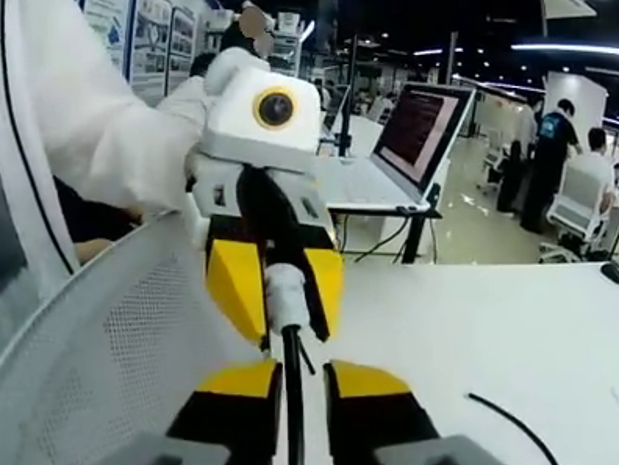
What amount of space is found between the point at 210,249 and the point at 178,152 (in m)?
0.165

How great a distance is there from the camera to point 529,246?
2669 millimetres

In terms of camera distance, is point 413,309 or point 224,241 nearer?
point 224,241

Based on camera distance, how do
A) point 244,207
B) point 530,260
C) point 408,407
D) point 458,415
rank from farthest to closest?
1. point 530,260
2. point 458,415
3. point 244,207
4. point 408,407

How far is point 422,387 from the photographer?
0.394 m

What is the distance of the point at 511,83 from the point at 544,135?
9.407 ft

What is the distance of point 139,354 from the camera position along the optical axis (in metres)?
0.211

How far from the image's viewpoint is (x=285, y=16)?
408.6cm

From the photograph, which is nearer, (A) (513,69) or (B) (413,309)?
(B) (413,309)

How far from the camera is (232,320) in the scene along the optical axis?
0.442 ft

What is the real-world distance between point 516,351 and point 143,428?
1.795 ft

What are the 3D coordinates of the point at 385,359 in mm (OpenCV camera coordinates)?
(108, 183, 440)

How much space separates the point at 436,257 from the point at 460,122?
6.458 feet

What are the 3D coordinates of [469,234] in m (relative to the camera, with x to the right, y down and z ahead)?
(1.486, 0.028, 2.807)

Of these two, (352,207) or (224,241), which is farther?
(352,207)

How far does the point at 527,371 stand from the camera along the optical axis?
1.350 feet

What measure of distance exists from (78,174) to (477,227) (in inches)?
130.16

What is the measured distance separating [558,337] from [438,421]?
35.4cm

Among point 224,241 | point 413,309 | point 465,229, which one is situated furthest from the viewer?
point 465,229

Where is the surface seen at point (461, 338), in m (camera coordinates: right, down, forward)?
(0.253, 0.180, 0.488)

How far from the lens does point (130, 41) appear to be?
75.27 inches

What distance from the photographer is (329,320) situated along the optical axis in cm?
13.9

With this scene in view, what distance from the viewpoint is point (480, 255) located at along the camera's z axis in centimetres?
240.7
